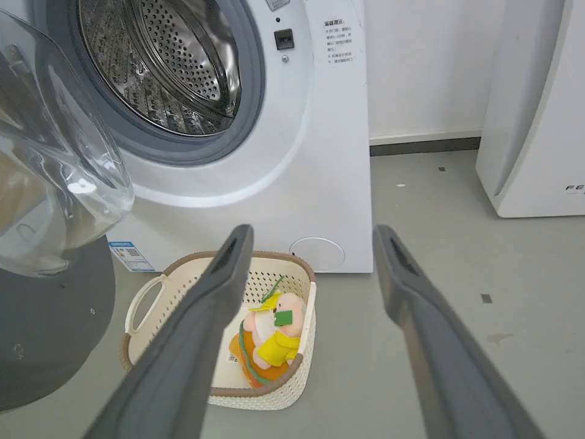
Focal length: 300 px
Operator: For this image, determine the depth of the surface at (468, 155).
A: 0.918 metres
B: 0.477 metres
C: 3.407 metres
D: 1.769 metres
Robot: A
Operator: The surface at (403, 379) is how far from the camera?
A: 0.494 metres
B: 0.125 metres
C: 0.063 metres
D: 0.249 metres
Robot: A
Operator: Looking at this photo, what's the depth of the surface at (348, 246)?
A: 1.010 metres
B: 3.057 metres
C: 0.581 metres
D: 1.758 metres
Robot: C
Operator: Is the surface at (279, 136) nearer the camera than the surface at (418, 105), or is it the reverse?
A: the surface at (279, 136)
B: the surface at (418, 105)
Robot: A
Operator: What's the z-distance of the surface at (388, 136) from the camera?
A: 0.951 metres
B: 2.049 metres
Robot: A
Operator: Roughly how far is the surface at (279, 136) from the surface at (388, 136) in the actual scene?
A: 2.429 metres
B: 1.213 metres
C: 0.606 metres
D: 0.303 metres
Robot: C
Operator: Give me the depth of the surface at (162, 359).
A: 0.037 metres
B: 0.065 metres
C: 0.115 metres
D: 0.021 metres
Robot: B
